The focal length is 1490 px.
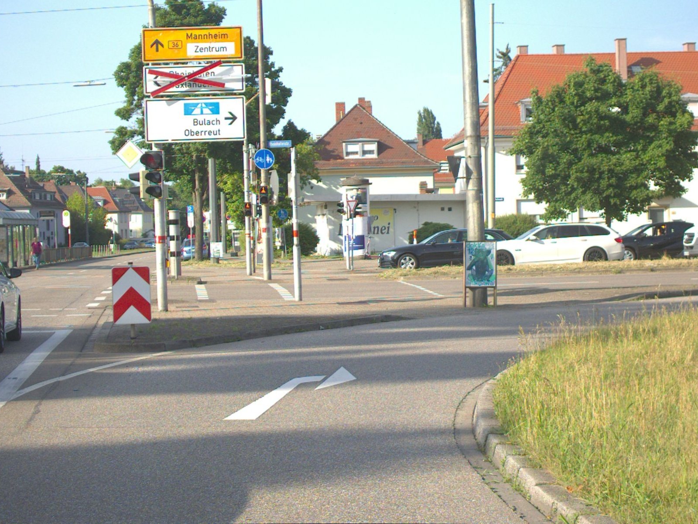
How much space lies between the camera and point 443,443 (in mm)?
11149

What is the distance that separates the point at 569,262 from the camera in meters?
43.6

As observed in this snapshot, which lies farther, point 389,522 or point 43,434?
point 43,434

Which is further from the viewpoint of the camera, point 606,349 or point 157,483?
point 606,349

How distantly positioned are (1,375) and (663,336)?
7517 millimetres

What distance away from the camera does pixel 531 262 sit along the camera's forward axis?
44.1 metres

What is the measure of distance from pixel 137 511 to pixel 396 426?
401 cm

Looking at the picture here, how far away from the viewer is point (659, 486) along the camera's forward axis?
792 centimetres

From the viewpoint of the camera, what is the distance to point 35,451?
420 inches

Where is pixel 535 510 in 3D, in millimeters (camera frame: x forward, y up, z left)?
(8357, -1376, -1041)

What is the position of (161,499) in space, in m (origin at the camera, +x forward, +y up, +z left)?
(8.70, -1.37, 1.09)

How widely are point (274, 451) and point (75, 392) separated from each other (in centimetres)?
461

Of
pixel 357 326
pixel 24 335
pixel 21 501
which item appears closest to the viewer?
pixel 21 501

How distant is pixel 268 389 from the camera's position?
49.3 feet

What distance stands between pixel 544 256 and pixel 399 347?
90.9 feet

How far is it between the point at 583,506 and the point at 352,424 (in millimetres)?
4484

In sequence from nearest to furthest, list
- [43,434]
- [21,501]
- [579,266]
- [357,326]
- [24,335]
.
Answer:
[21,501] < [43,434] < [24,335] < [357,326] < [579,266]

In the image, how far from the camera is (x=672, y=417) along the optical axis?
34.8 ft

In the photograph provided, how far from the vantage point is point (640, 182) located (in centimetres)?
6870

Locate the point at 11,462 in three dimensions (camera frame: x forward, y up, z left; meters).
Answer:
(10.22, -1.36, 2.31)

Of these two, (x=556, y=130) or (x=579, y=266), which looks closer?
(x=579, y=266)

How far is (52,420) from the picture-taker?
41.1ft

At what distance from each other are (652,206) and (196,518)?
6660 centimetres
